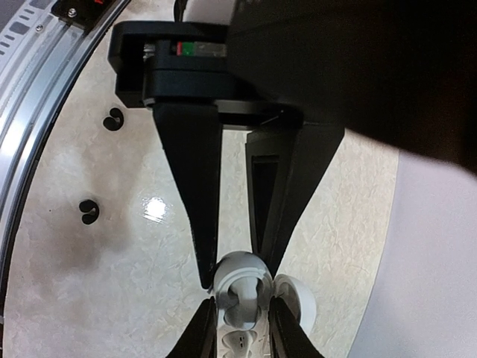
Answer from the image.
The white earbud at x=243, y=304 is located 0.4 centimetres from the end effector's fingertips.
